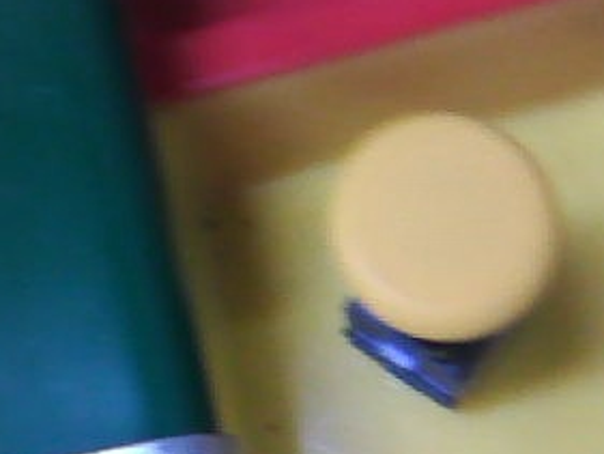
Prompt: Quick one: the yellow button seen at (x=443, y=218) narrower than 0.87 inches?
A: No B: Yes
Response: A

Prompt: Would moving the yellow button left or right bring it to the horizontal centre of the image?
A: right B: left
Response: B

